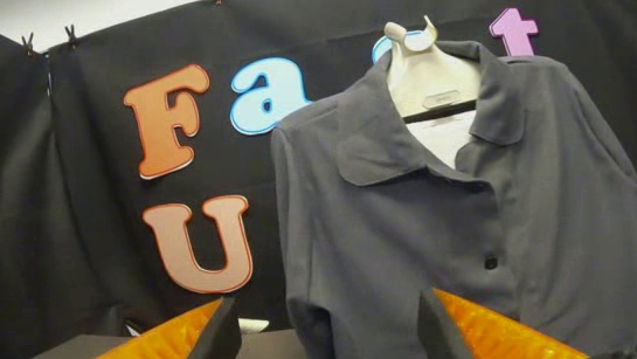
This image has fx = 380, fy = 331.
Input: What depth does the camera see the dark grey collared button-front shirt at x=466, y=235 at? I need it in centimeters.
Output: 37.3 centimeters.
Input: What depth does the camera see the surface at x=466, y=74 at? I need it in centimeters.
Output: 41.2 centimeters.
Input: What depth does the camera see the surface at x=413, y=152 at? I need it in centimeters.
Output: 38.1 centimeters.
Input: What depth does the camera see the surface at x=597, y=241 at? I need it in centimeters.
Output: 35.4 centimeters.
Input: What depth does the camera see the surface at x=371, y=323 at? I need it in centimeters.
Output: 36.0 centimeters.
Input: What depth does the camera see the surface at x=254, y=149 at? I need it in centimeters.
Output: 100.1 centimeters.
Input: Tell me how far into the scene the surface at x=592, y=344 sits, measured from the camera. I need it in centimeters.
Output: 33.4 centimeters.
Input: At what distance from the camera does the surface at x=410, y=294 appear? I need it in centimeters.
Output: 36.8 centimeters.
